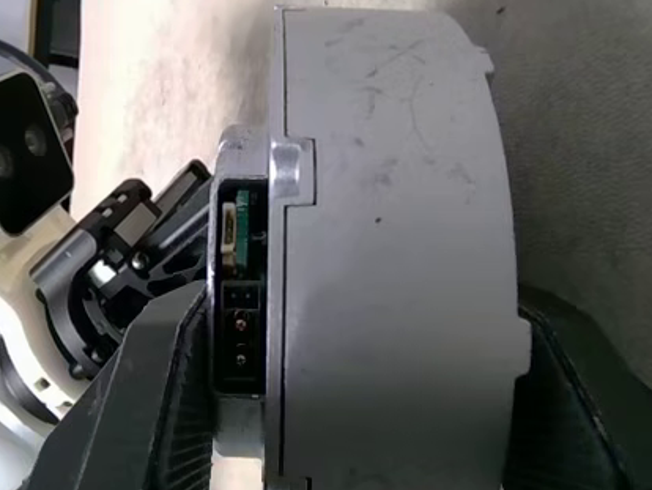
The spot at pixel (147, 70) or the spot at pixel (169, 345): which one is farther away from the camera?
the spot at pixel (147, 70)
Estimate the camera's range to the spot at pixel (148, 339). Measure in millimetres.
75 millimeters
I'd like to know the distance between the spot at pixel (570, 386) and the spot at pixel (169, 345). Measure in millimetres.
45 millimeters
Distance of the spot at pixel (446, 46) from the lens (millimetres)?
90 millimeters
Kindly provide the distance between the spot at pixel (147, 70) and the spot at pixel (555, 405). Measure in millimetres.
354 millimeters
Estimate the real-world distance between the spot at pixel (479, 213) and the spot at pixel (148, 339). Measure in millimetres.
42 millimeters
Along the viewing direction, how far away is the spot at pixel (570, 386) (millimetres)?
69 millimeters
